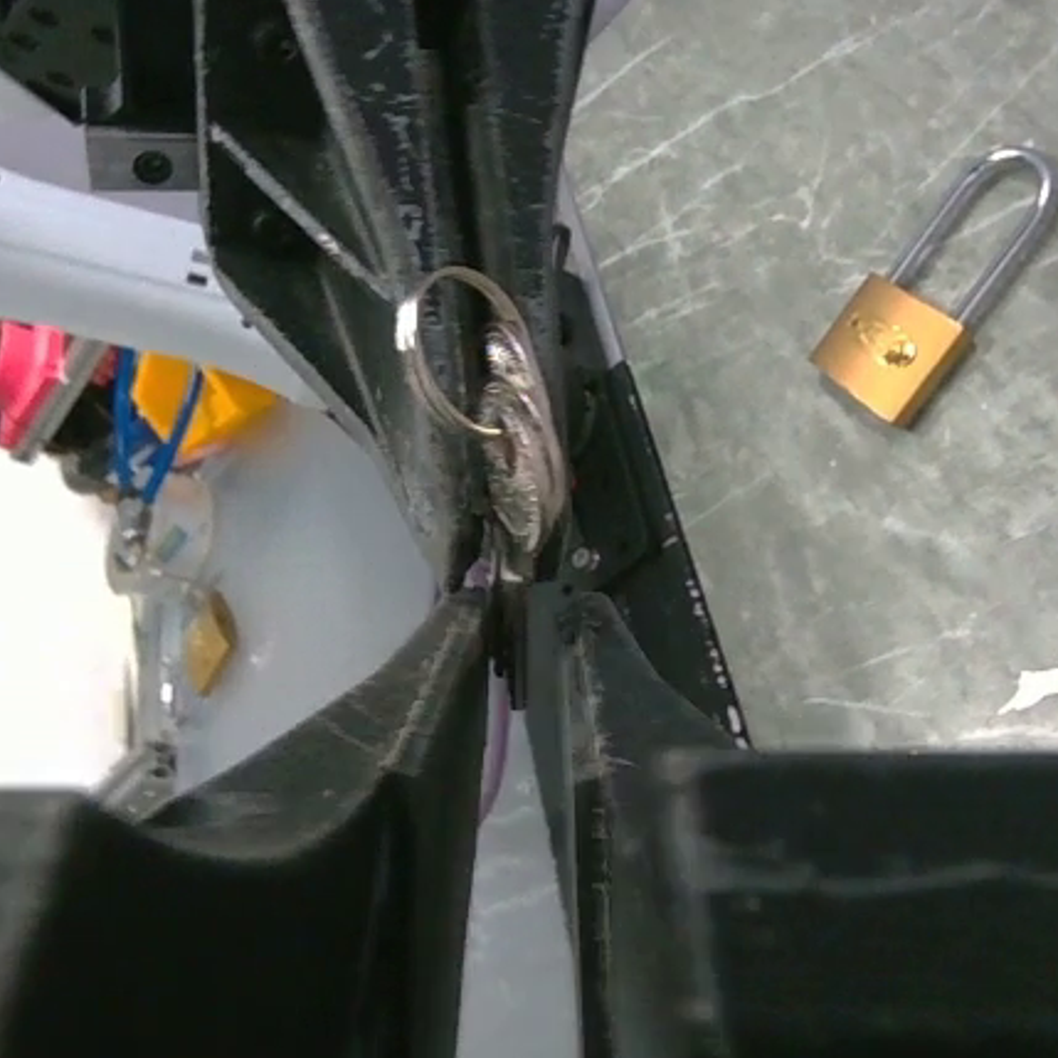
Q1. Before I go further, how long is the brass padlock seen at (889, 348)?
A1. 11.7 centimetres

